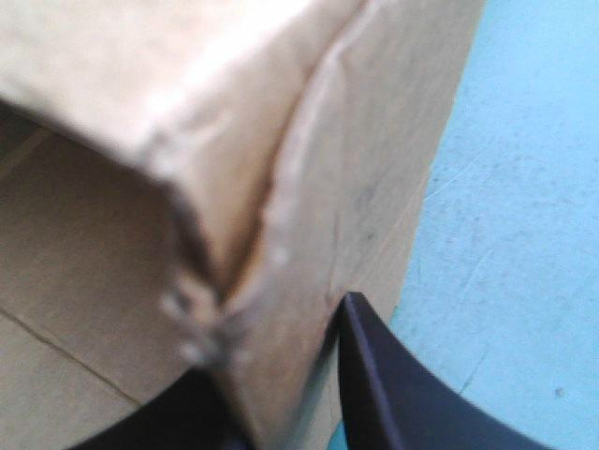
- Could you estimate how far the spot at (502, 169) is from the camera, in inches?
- 10.3 inches
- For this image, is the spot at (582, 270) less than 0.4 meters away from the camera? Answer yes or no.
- yes
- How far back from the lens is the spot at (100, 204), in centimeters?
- 26.1 centimeters
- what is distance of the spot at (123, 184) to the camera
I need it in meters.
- 0.268 meters
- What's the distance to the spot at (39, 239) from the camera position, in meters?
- 0.252 meters
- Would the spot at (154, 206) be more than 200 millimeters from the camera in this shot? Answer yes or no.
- yes
